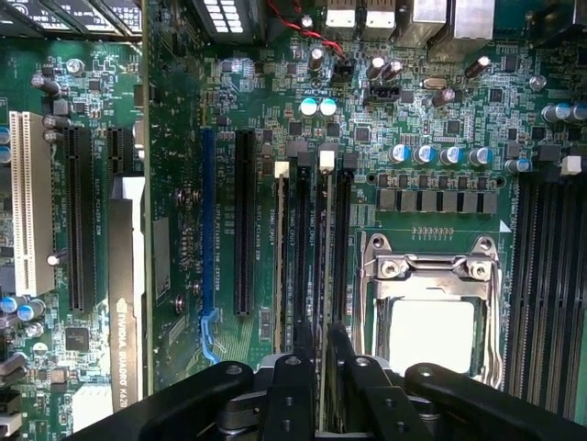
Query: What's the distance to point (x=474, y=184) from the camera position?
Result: Around 18.3 cm.
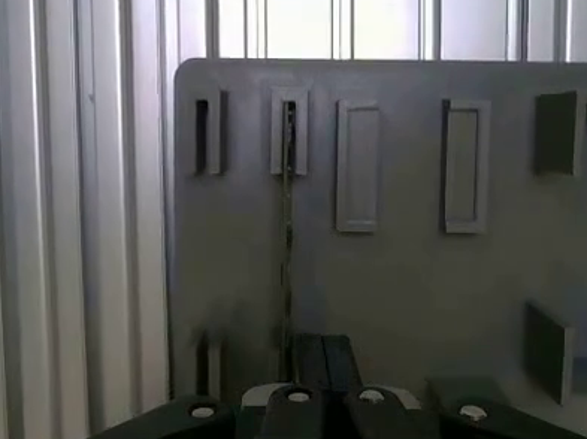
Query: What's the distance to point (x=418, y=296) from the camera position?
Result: Around 27.2 cm.
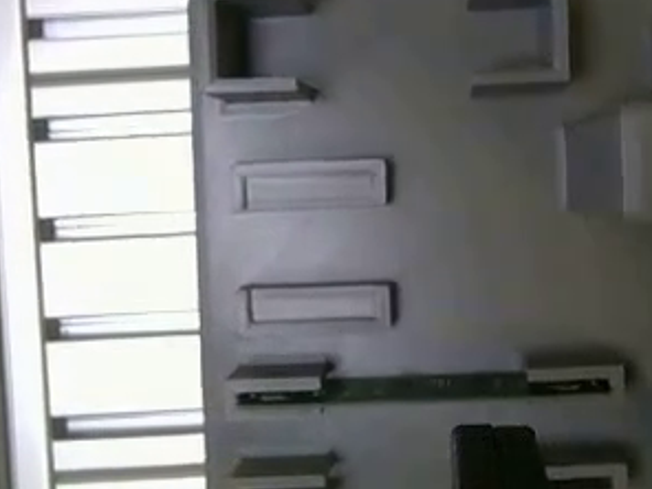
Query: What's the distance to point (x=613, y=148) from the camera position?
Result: Around 20.6 cm.
